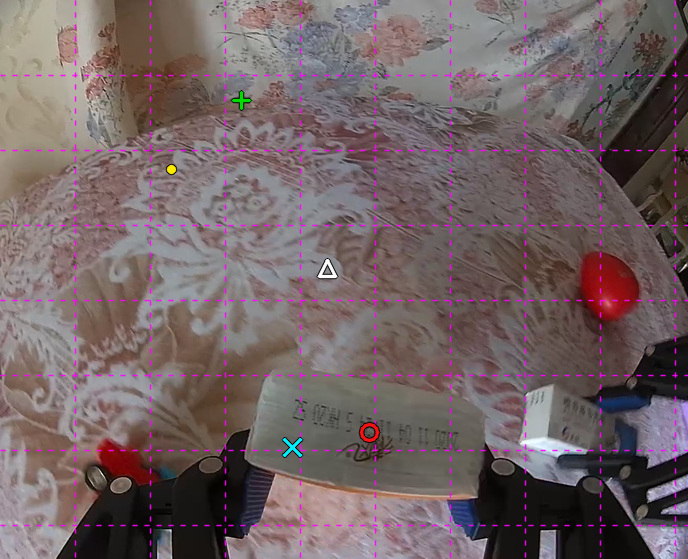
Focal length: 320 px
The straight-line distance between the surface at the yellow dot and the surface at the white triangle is 152 millimeters.
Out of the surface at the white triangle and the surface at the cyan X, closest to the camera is the surface at the cyan X.
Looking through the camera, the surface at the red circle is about 62 millimeters away.
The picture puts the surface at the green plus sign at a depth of 451 millimeters.
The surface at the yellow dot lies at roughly 216 millimeters from the camera.
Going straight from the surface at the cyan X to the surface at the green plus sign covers 536 millimeters.
